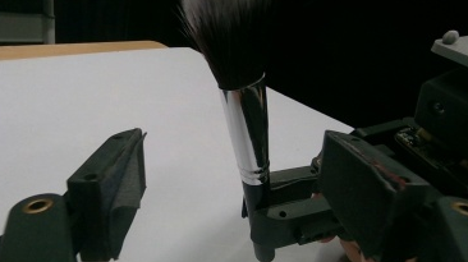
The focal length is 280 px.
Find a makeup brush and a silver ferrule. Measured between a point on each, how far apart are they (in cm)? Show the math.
Makeup brush: pixel (226, 8), depth: about 7.1 cm
Silver ferrule: pixel (244, 100), depth: about 8.7 cm
Offset across the image: about 2.2 cm
Depth offset = 8.7 - 7.1 = 1.6 cm
Total distance = sqrt(offset across the image^2 + depth offset^2) = sqrt(2.2^2 + 1.6^2) = 2.7 cm
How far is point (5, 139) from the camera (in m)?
0.232
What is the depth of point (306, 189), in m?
0.143
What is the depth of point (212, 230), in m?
0.214
